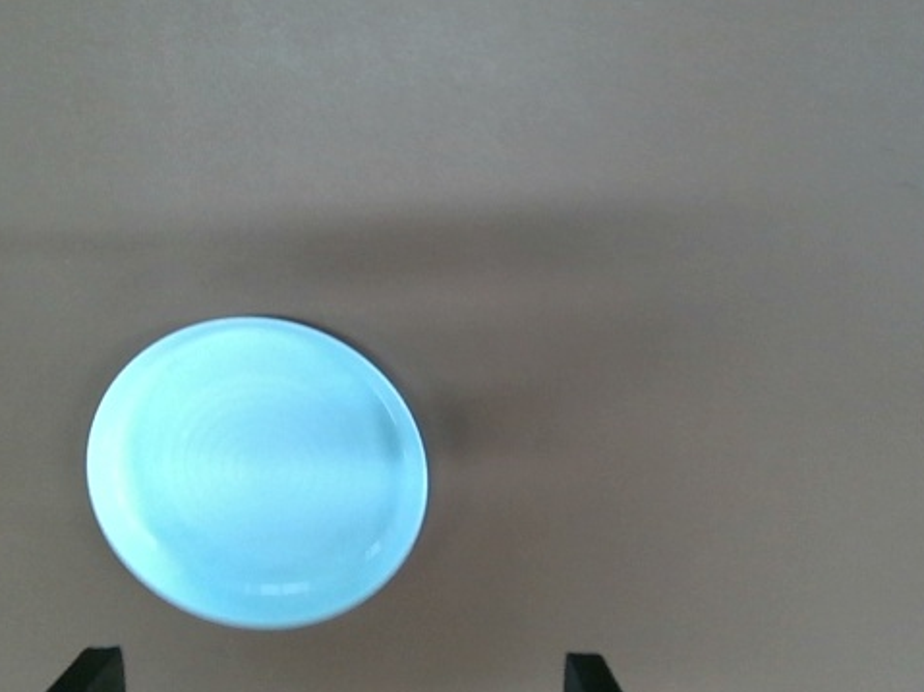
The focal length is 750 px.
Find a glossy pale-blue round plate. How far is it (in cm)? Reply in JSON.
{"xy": [256, 455], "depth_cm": 41.7}
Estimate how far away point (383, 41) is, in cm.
35.0
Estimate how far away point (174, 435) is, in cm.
41.3
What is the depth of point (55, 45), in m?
0.350
